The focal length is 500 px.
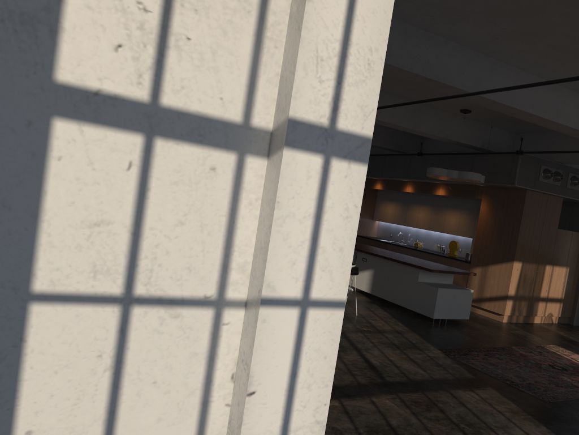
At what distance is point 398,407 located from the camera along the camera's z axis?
4.81 metres

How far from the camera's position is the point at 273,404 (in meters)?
2.05

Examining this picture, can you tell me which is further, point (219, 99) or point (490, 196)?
point (490, 196)

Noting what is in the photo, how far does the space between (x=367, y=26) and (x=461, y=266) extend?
977 centimetres

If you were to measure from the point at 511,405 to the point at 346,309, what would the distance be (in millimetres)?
3977

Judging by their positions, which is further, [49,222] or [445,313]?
[445,313]

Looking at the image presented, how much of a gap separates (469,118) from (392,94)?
198cm

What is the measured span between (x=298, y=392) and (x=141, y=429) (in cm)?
63

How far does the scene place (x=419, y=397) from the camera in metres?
5.15

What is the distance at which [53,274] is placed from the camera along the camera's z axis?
5.62ft

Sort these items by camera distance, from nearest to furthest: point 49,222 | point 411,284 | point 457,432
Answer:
point 49,222 < point 457,432 < point 411,284

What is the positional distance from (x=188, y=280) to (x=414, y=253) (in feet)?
36.1

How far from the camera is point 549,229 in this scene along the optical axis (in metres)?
10.4

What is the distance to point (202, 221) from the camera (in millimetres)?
1942

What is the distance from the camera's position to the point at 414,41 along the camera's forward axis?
5742 millimetres

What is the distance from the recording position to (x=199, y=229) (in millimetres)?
1942

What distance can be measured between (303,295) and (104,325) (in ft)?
2.50

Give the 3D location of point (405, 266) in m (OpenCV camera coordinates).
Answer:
(1.81, 0.73, 9.61)

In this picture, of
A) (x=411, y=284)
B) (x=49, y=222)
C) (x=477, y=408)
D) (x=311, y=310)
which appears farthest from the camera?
(x=411, y=284)

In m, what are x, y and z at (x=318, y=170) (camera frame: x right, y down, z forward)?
(0.03, -0.23, 2.01)

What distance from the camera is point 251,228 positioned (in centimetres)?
205

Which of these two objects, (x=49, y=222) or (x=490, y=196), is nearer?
(x=49, y=222)

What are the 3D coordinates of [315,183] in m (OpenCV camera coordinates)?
(0.02, -0.18, 2.01)
